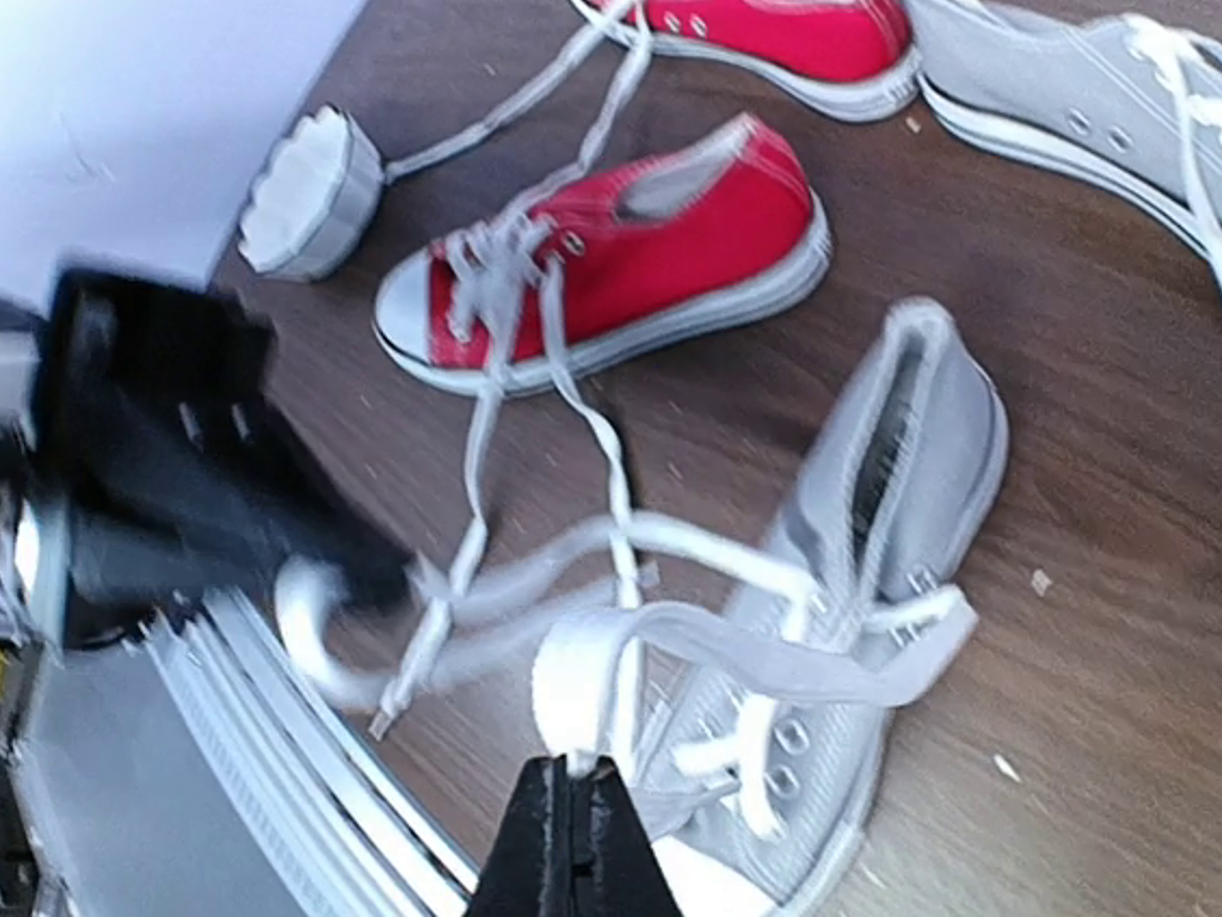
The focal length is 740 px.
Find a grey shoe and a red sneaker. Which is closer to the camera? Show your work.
Grey shoe: at (1123, 104), depth ~ 19.3 cm
Red sneaker: at (658, 251), depth ~ 30.7 cm
Compare the depths: 19.3 < 30.7
Closer: grey shoe
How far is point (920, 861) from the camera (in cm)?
20.9
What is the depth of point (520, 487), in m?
0.366
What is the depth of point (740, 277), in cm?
29.6
